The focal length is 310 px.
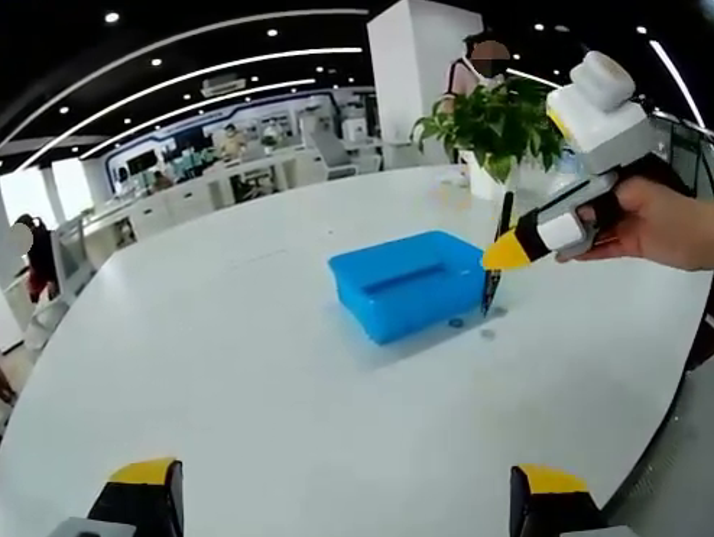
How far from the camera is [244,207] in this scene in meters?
0.928

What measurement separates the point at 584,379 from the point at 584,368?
0.052 ft

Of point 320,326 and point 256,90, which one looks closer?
point 320,326

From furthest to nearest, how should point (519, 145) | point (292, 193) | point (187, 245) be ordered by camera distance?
point (292, 193), point (187, 245), point (519, 145)

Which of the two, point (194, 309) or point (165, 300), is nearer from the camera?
point (194, 309)

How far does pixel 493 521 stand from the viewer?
127mm

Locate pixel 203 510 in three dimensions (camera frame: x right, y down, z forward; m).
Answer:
(-0.113, 0.171, 0.147)

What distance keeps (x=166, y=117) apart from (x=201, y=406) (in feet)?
18.612

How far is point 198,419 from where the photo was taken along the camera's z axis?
0.745ft

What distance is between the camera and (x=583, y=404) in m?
0.191

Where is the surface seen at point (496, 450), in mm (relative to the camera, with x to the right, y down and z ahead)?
(104, 128, 175)

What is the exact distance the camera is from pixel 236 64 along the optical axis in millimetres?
3737

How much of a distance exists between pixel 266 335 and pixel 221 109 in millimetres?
5490

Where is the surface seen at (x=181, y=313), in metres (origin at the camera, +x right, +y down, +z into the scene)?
(-0.264, 0.059, 0.399)

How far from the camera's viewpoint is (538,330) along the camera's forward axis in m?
0.283

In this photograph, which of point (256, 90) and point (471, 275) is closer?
point (471, 275)

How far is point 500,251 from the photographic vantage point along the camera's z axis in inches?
8.50

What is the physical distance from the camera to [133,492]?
0.052 metres

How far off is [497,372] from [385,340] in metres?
0.114

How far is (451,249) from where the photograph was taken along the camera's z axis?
1.307 feet

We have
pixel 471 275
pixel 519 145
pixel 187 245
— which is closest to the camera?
pixel 471 275

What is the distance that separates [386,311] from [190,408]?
0.213 metres

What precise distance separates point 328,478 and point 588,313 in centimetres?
34.6
